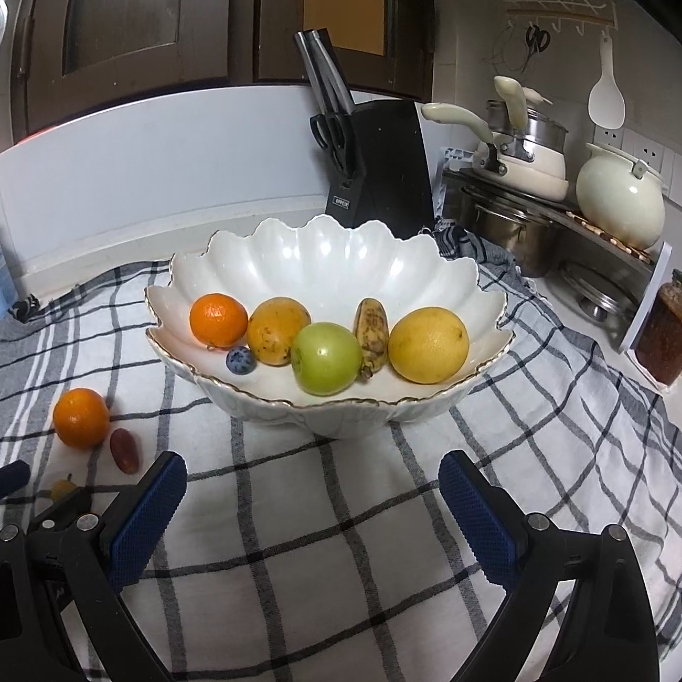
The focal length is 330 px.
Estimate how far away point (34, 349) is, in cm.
27.5
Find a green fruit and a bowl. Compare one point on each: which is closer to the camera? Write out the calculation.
Green fruit: pixel (326, 356), depth ≈ 20.3 cm
Bowl: pixel (326, 266), depth ≈ 34.7 cm
Depths: 20.3 < 34.7
Closer: green fruit
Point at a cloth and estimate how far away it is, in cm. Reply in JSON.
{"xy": [306, 557], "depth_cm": 15.0}
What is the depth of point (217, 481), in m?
0.18
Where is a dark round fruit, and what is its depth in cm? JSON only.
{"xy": [242, 361], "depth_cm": 23.4}
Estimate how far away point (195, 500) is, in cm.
17.2
